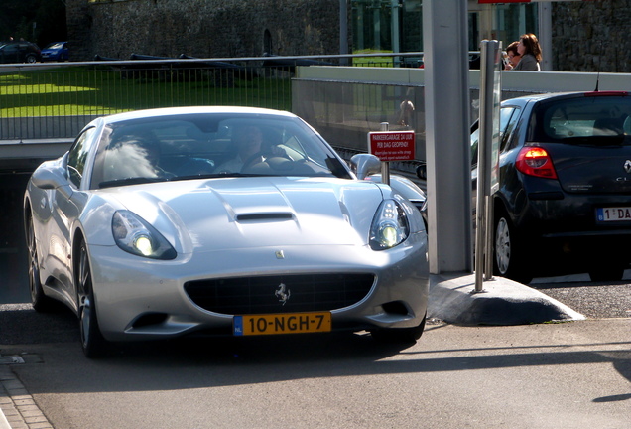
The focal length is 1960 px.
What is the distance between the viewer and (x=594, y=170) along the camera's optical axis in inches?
589

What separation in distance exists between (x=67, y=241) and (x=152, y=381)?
211 centimetres

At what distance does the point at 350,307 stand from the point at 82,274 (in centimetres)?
161

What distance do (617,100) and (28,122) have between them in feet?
59.0

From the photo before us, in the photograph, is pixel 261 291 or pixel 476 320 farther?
pixel 476 320

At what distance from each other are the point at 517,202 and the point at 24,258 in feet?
85.9

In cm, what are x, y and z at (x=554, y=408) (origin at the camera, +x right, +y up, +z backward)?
(101, -82, -827)

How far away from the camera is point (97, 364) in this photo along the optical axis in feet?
33.6

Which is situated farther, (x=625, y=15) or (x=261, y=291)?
(x=625, y=15)

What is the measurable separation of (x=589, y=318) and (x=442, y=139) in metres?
2.25

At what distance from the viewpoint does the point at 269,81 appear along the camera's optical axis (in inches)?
1293

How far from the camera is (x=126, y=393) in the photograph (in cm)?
904

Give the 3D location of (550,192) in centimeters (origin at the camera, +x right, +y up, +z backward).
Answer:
(180, 17, -1505)

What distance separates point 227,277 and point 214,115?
8.66 ft

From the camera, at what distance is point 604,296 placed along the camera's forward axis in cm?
1364

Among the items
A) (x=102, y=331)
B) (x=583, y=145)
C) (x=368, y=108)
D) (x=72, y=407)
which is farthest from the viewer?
(x=368, y=108)

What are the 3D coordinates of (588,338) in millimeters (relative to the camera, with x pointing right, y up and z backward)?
(1537, -694, -10998)

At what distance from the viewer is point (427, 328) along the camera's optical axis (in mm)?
12010

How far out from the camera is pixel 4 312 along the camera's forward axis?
1403cm

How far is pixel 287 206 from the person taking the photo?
10476 mm

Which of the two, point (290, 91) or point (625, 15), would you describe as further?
point (625, 15)

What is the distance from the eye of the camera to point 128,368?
10.1m

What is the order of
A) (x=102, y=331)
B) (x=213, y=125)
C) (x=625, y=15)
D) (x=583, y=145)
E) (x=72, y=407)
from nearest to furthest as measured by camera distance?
(x=72, y=407)
(x=102, y=331)
(x=213, y=125)
(x=583, y=145)
(x=625, y=15)
